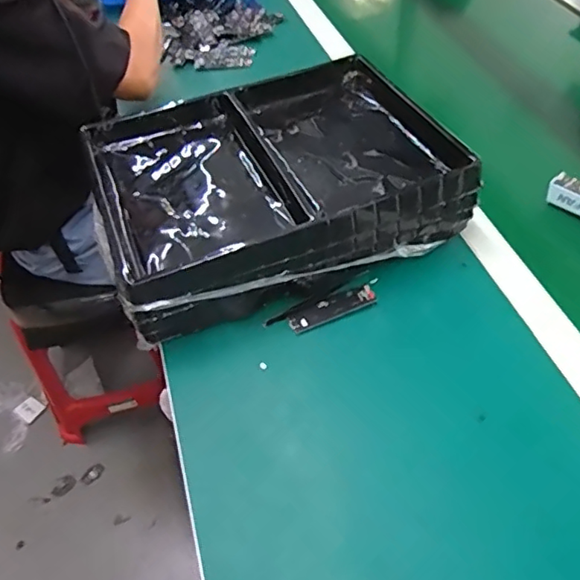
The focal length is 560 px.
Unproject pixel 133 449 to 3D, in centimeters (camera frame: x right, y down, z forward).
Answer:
(-34.3, 35.0, 123.9)

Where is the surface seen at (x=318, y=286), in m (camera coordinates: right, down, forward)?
(0.029, -0.004, 0.584)

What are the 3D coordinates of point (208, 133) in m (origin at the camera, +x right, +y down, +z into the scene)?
(-0.101, -0.194, 0.701)

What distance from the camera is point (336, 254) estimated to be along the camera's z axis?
55.9 centimetres

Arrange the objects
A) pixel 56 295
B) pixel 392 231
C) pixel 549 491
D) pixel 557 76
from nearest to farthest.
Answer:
pixel 549 491, pixel 392 231, pixel 56 295, pixel 557 76

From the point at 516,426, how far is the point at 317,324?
0.20 metres

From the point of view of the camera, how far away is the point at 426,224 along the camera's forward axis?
1.927 ft

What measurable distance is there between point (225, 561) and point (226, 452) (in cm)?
9.1

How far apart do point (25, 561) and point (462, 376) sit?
105.1cm

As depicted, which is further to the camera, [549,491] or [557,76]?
[557,76]

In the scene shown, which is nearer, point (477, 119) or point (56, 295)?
point (56, 295)

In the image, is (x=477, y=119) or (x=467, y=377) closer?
(x=467, y=377)

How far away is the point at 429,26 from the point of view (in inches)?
65.92

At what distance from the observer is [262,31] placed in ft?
3.21

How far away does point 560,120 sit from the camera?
62.69 inches

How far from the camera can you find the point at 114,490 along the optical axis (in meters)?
1.22

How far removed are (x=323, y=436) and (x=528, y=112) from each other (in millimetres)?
1466

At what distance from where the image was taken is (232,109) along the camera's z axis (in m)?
0.70

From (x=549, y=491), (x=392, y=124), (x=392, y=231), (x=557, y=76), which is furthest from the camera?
(x=557, y=76)

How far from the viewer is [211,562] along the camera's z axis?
1.436ft

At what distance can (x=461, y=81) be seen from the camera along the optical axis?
1.73 meters

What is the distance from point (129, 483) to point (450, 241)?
922mm

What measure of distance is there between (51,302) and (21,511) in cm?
54.3
